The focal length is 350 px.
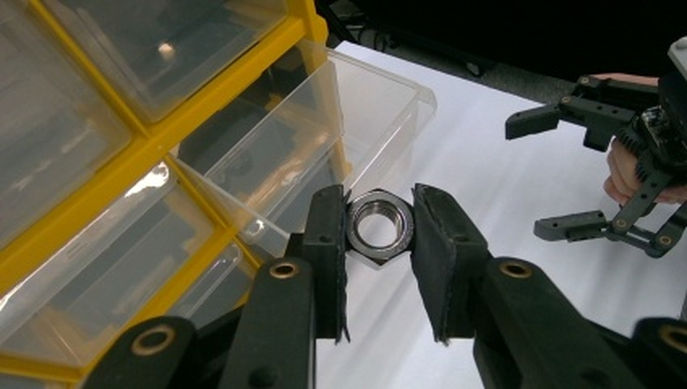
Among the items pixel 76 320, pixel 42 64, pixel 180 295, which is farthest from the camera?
pixel 180 295

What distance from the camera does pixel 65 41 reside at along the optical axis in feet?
0.439

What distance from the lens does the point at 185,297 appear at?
24.5 centimetres

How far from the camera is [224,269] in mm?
263

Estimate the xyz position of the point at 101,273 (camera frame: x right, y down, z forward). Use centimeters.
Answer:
(-13.5, 4.4, 19.4)

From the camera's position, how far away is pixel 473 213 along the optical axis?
0.368 m

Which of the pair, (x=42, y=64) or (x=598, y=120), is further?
(x=598, y=120)

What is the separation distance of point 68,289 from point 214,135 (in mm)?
115

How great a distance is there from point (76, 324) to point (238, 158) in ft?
0.424

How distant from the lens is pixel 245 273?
1.020ft

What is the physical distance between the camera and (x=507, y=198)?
1.220ft

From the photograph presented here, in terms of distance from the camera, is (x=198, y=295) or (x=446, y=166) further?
(x=446, y=166)

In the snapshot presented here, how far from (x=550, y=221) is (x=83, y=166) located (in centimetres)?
26.5

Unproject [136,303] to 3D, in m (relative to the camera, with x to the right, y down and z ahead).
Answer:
(-0.132, 0.070, 0.222)

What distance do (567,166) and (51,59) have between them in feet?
1.436

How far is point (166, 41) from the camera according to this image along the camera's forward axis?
169mm

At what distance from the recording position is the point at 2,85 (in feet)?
0.426
